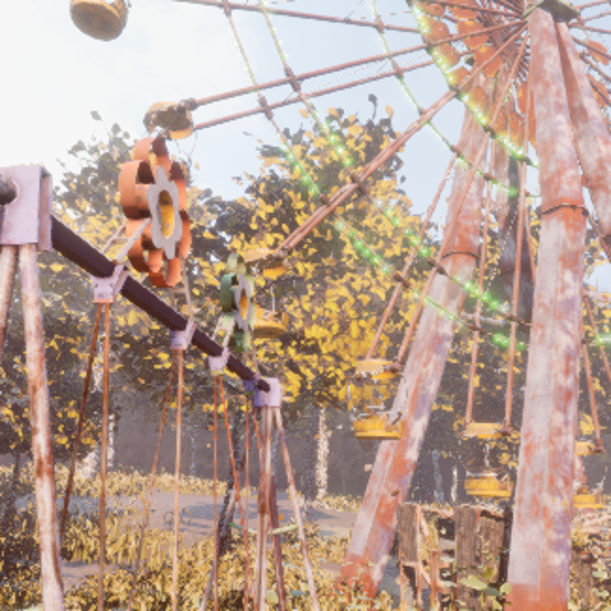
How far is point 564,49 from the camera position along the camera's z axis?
29.0 metres

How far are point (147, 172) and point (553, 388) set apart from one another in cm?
1819

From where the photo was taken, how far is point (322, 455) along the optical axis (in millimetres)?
61820

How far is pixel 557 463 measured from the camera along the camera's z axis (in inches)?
730

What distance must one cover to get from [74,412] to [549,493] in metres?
22.7

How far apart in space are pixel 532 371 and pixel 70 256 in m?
19.7

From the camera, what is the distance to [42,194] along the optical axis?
9.94 feet

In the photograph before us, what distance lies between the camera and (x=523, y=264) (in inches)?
1214

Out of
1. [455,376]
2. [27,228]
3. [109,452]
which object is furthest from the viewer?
[109,452]

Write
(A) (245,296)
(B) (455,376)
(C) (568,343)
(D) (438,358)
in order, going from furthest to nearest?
(B) (455,376)
(D) (438,358)
(C) (568,343)
(A) (245,296)

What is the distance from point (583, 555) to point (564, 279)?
40.9 ft

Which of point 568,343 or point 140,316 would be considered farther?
point 140,316

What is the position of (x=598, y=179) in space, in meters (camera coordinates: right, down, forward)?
(13.07, -5.64, 27.16)

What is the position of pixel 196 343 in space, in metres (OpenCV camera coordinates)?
(-1.04, 0.35, 5.66)

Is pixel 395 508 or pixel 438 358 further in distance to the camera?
pixel 438 358

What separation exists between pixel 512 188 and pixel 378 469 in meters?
15.0

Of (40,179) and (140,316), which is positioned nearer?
(40,179)

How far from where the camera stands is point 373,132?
2267 inches

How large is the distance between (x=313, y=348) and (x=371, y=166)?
9.76 meters

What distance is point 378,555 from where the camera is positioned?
2350cm

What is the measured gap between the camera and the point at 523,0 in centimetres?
3043

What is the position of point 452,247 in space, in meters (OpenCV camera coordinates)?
(6.97, -2.80, 28.91)

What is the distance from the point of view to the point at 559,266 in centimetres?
2231
